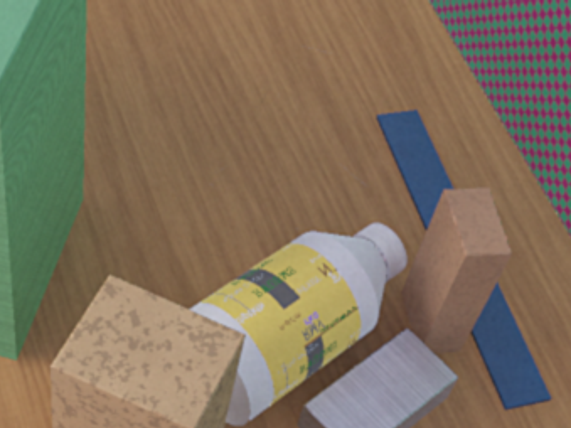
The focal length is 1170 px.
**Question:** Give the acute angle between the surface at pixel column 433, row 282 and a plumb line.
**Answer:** 0°

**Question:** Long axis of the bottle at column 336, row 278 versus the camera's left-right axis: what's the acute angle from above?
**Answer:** 43°

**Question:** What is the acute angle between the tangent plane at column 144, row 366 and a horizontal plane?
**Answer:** 0°

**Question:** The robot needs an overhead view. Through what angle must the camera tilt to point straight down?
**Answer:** 39°

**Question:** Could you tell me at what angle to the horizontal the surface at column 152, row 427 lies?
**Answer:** 90°

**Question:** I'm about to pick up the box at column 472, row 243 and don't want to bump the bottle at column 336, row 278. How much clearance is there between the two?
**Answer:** 5mm

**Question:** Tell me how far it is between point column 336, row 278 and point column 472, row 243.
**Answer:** 69mm

